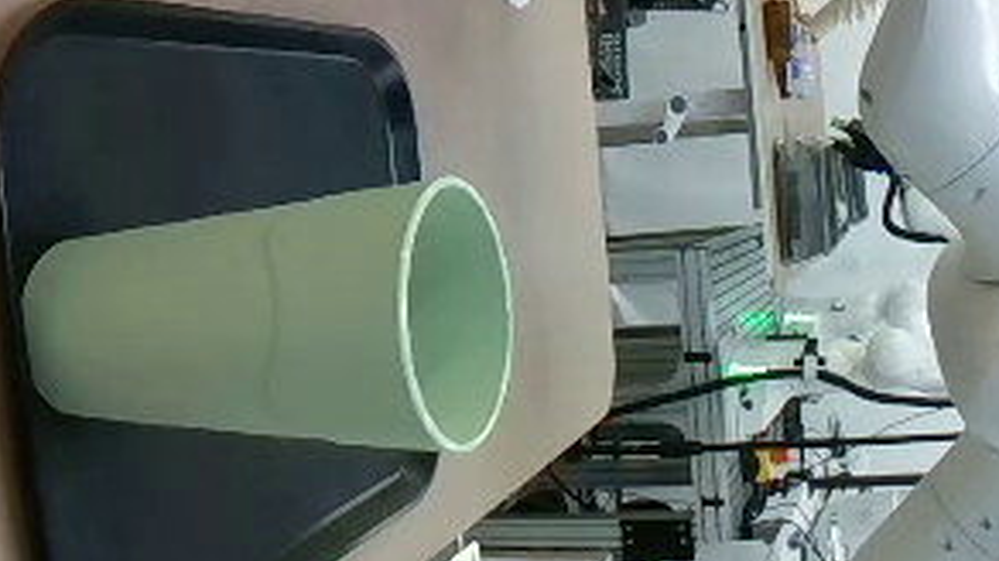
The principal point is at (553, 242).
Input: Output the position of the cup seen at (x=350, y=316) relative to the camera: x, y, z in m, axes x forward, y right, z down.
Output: (0.353, -0.061, 0.021)
